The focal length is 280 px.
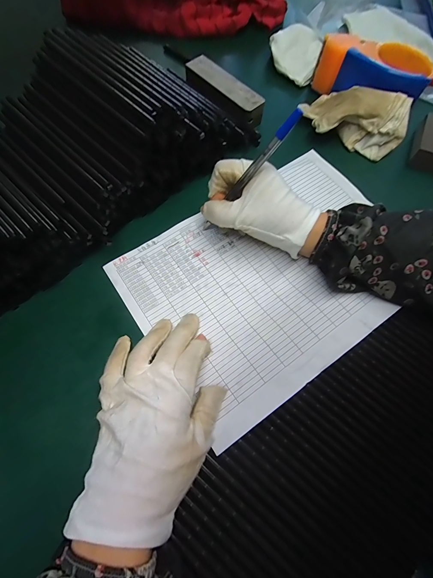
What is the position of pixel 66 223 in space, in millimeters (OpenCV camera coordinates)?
(-146, -63, 274)

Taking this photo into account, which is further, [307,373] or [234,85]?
[234,85]

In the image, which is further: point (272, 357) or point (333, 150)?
point (333, 150)

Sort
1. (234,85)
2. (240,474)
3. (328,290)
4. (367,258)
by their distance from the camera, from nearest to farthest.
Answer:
(240,474) → (367,258) → (328,290) → (234,85)

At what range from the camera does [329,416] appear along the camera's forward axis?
0.781ft

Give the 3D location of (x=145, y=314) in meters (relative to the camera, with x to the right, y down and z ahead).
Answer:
(-0.069, 0.025, 0.274)

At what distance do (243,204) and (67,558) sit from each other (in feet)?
0.892

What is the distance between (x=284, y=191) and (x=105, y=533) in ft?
0.903

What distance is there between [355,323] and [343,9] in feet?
1.906

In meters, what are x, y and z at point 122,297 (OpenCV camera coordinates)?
(-0.093, 0.009, 0.281)

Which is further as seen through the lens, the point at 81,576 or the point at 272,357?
the point at 272,357

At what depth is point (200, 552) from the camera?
20.4cm

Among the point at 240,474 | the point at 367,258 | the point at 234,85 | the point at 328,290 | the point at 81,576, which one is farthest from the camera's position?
the point at 234,85

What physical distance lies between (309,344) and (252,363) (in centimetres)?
5.5

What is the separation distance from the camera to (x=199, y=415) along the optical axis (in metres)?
0.214

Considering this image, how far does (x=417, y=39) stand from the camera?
1.464 feet

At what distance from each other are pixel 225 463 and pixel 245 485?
0.021 m

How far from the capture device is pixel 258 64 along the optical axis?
0.480 metres

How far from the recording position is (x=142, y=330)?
268mm

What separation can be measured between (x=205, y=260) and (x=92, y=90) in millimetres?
199

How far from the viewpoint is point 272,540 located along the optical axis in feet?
0.678

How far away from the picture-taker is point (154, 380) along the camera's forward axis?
21.4 centimetres

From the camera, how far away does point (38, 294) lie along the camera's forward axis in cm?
28.4
